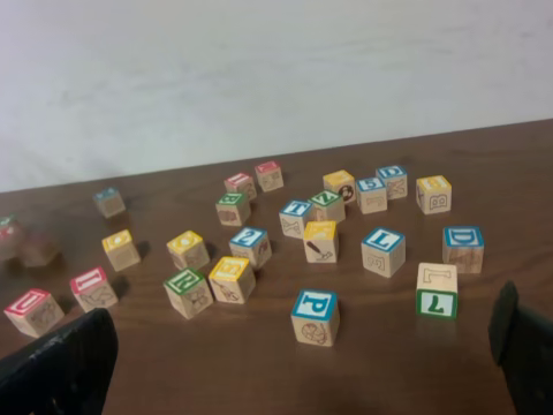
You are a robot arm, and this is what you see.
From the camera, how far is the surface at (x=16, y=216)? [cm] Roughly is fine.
approximately 62 centimetres
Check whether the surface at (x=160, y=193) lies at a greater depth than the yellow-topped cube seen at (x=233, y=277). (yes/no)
yes
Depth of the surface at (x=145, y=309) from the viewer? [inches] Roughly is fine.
approximately 15 inches
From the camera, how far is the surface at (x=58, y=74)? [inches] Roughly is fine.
approximately 23 inches
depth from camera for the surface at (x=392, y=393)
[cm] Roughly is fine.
approximately 25 centimetres
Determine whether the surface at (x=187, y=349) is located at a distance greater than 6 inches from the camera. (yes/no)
yes
